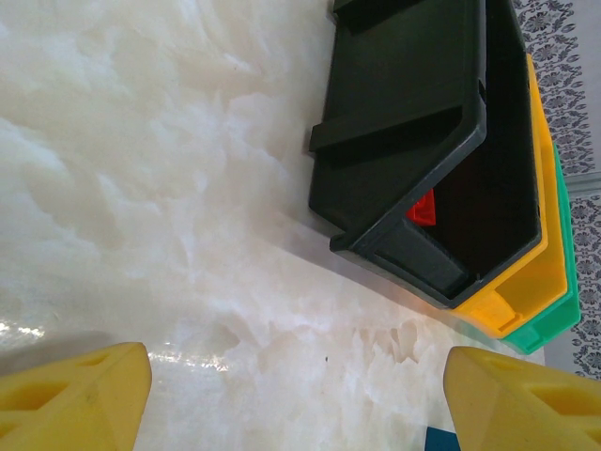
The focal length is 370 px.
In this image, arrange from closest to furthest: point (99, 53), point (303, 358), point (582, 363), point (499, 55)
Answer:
point (99, 53) < point (303, 358) < point (499, 55) < point (582, 363)

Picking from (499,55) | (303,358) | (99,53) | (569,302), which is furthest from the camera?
(569,302)

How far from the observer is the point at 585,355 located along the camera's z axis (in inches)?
26.99

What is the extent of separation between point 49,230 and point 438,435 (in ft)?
0.867

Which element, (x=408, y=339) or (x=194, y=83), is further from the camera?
(x=408, y=339)

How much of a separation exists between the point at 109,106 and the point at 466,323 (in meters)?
0.337

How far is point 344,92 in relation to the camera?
0.186 m

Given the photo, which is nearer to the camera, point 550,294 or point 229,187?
point 229,187

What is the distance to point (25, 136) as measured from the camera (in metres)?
0.091

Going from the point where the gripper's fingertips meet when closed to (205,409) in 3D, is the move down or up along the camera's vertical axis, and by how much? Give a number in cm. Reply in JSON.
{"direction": "down", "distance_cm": 2.6}

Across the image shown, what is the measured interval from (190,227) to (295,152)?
69 millimetres

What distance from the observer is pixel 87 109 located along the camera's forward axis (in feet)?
0.339

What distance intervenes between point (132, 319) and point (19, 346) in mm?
28

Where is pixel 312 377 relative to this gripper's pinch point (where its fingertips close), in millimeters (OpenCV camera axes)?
(7, 32, 72)

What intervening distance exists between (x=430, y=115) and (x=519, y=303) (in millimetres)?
234

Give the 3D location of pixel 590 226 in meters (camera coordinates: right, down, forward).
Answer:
(0.612, -0.004, 0.756)

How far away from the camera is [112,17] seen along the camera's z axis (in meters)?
0.111

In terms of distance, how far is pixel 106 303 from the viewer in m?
0.102

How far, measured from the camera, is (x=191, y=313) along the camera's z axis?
122 mm

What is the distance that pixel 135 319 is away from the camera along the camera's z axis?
107 mm

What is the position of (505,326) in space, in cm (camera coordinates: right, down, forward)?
(16.8, 7.7, 29.0)

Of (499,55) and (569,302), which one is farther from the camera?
(569,302)

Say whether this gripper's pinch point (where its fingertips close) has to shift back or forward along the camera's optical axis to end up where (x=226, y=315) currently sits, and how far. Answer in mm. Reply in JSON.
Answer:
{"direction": "forward", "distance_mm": 39}

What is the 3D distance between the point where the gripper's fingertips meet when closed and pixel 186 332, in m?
0.044

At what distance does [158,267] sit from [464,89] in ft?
0.394

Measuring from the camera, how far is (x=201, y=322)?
12.4cm

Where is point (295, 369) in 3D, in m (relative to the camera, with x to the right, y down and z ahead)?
(0.000, 0.060, 0.157)
